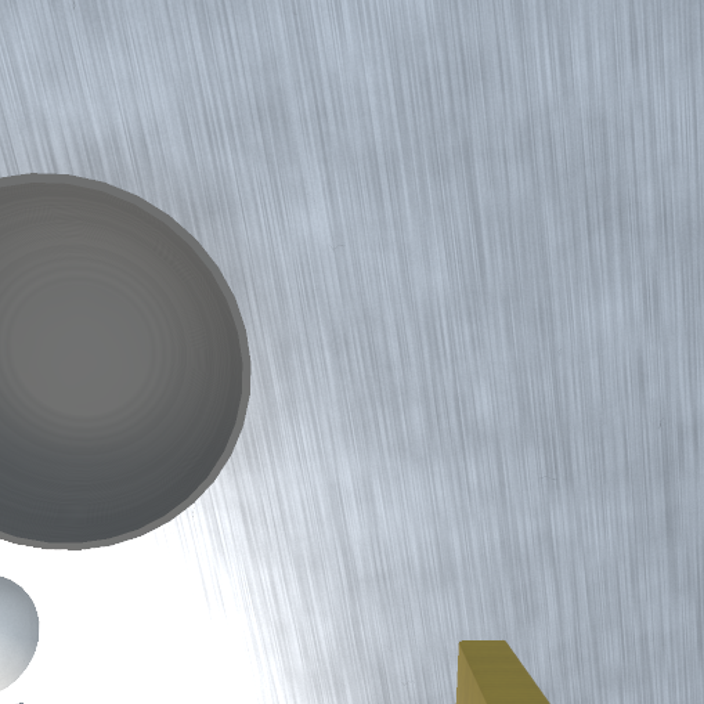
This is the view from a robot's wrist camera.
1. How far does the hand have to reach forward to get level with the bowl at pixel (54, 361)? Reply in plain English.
Projected onto the approach axis, the distance from the fingertips to the bowl at pixel (54, 361) comes to 17.2 centimeters.
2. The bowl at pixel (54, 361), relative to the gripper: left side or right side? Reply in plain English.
To center on the bowl at pixel (54, 361), the arm must translate left.
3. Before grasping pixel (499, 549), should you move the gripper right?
yes
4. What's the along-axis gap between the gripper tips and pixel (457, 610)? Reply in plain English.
The forward offset of pixel (457, 610) from the gripper's fingertips along the gripper's axis is 18.6 centimeters.
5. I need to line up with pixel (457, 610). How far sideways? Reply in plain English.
The lateral shift required before the jaws line up with pixel (457, 610) is 9.7 centimeters to the right.
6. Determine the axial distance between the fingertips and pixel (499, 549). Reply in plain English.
The remaining forward travel before the fingers are even with pixel (499, 549) is 18.6 centimeters.
